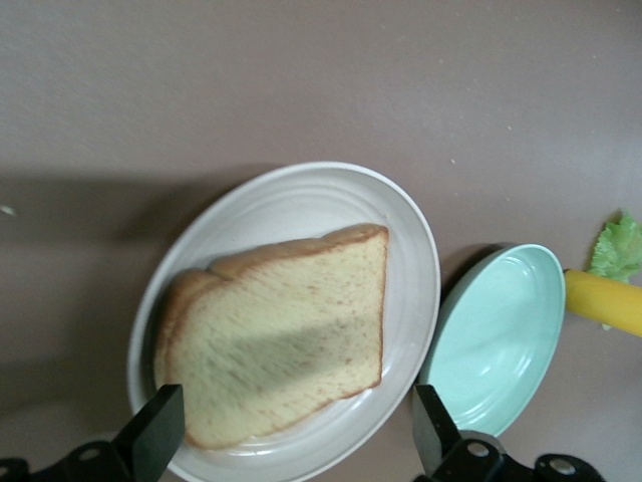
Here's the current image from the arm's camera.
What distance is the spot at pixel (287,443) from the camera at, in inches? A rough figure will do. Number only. 10
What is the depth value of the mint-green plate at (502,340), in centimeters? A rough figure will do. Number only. 39
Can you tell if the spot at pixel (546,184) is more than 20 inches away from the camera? No
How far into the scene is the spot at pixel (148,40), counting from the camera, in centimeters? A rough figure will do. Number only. 17
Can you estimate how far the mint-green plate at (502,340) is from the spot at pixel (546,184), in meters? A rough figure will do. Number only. 0.16
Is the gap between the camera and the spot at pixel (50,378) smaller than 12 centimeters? No
